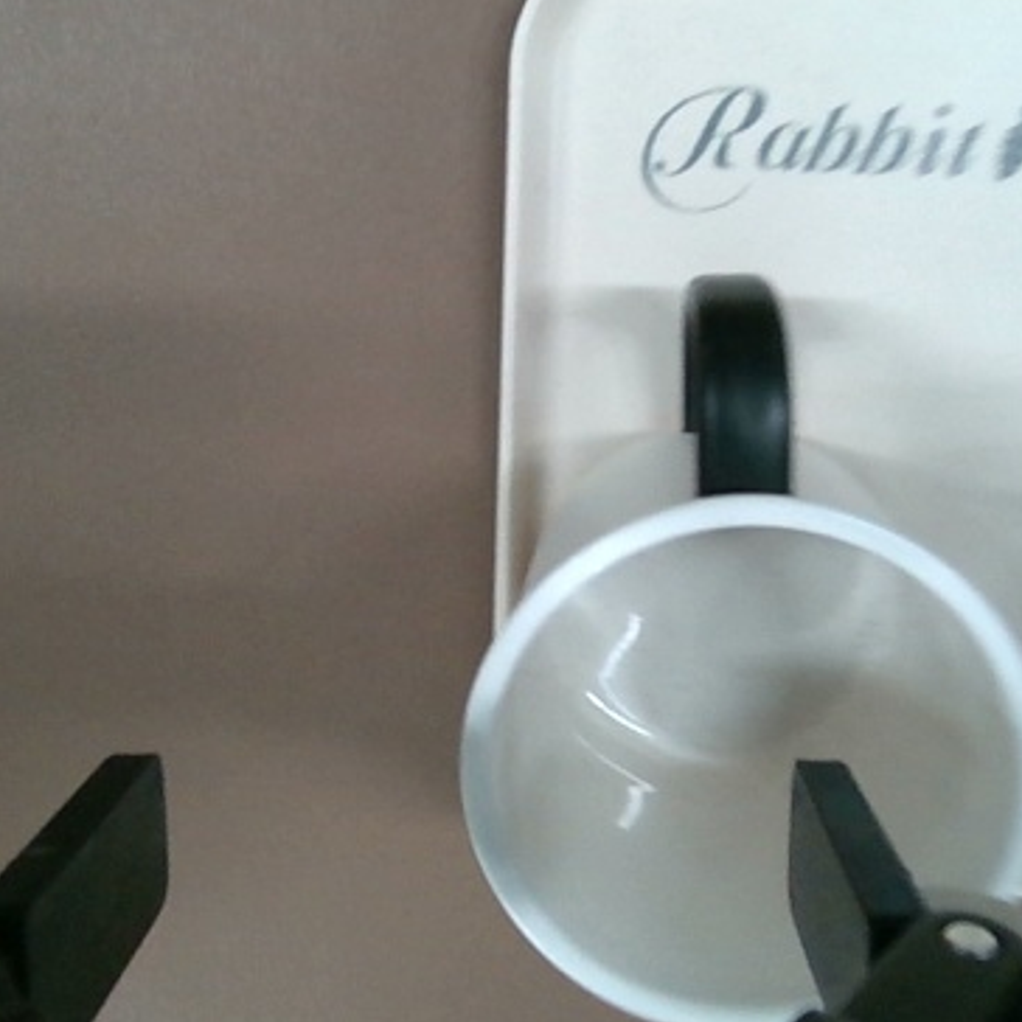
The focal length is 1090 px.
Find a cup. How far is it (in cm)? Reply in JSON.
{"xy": [720, 624], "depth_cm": 26.0}
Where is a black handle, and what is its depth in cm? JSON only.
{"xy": [739, 386], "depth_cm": 17.7}
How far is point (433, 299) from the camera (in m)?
0.255
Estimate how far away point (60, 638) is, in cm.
27.8
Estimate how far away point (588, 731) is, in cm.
26.4
